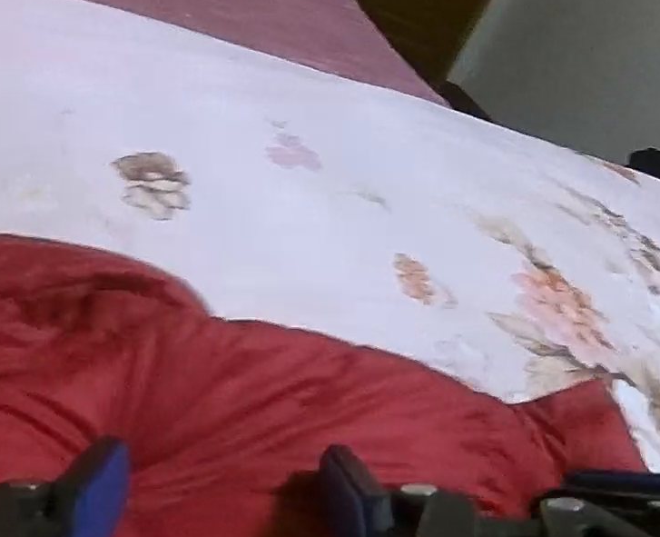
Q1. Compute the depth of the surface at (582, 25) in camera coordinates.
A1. 296.6 cm.

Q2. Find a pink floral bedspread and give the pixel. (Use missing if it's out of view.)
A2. (60, 121)

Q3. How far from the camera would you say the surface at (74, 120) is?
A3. It's 30.3 cm away.

